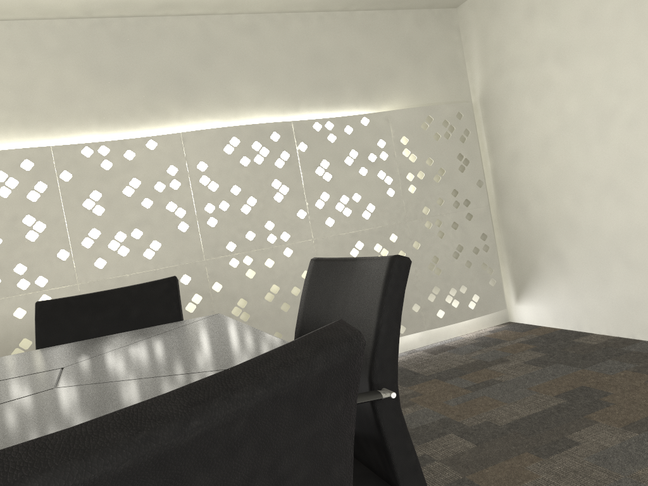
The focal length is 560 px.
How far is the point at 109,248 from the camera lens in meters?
2.66

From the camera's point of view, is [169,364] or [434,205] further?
[434,205]

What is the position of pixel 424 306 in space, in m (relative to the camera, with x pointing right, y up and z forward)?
(0.59, -0.37, 3.30)

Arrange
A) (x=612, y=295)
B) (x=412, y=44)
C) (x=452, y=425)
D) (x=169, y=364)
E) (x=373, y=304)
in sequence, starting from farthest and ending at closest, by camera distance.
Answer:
1. (x=412, y=44)
2. (x=612, y=295)
3. (x=452, y=425)
4. (x=373, y=304)
5. (x=169, y=364)

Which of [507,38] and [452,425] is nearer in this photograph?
[452,425]

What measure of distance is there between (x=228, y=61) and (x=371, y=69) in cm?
85

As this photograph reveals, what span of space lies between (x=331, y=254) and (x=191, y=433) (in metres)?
2.78

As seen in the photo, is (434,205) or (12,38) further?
(434,205)

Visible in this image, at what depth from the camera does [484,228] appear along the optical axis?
3481 mm

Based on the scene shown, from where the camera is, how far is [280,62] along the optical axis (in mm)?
3094

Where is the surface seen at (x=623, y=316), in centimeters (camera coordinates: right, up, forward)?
(149, -36, 280)

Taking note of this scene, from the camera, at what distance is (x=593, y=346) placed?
2763 mm

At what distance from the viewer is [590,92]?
108 inches

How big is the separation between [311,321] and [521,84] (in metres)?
2.45

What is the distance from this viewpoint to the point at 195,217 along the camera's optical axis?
2.83m

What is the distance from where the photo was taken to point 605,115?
268 centimetres

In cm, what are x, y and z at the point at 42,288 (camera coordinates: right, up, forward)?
(-129, -21, 257)

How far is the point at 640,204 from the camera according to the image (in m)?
2.60

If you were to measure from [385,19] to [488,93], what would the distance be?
2.51 feet

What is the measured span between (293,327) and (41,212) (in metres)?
1.34

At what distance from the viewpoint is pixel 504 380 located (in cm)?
251

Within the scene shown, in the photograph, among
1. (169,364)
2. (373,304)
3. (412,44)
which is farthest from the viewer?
(412,44)

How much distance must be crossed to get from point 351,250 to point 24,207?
1.67 metres
